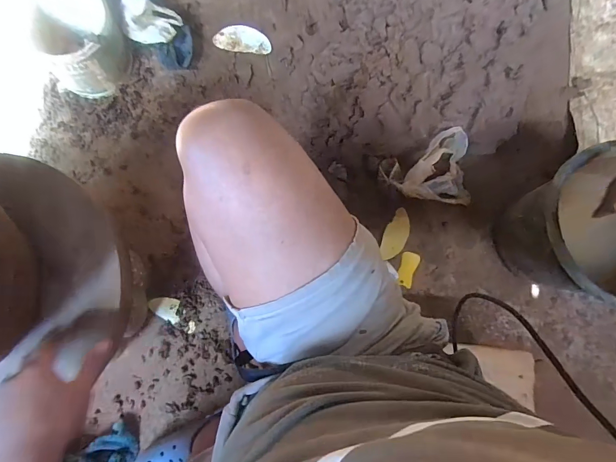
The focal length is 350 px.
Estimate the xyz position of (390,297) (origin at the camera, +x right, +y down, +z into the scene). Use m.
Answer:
(0.097, 0.081, 0.421)

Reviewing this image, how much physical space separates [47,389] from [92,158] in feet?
1.917

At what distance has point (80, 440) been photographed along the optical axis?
2.053 ft

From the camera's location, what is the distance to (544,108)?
0.865 meters

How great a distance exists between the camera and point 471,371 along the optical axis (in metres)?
0.452

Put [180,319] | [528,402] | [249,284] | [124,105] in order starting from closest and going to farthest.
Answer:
[249,284], [528,402], [180,319], [124,105]

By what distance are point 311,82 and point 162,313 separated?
0.602 m

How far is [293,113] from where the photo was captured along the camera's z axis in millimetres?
817

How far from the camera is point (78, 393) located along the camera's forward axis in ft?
1.146

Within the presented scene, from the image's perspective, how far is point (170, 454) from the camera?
612 millimetres

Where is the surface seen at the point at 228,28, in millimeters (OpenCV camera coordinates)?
(-193, -481, 846)

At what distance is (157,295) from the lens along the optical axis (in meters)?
0.710

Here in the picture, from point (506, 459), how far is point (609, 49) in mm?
1123

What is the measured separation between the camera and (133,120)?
0.784 m

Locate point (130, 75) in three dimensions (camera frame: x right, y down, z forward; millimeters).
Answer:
(-409, -354, 790)

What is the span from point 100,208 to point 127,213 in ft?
0.182

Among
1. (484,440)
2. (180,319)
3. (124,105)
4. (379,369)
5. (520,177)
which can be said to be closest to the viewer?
(484,440)

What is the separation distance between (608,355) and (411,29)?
2.616 ft

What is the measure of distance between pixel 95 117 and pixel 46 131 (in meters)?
0.117

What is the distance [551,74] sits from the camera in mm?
879

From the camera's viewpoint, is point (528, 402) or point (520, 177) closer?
point (528, 402)

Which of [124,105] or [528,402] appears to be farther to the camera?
[124,105]

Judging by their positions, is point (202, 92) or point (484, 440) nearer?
point (484, 440)
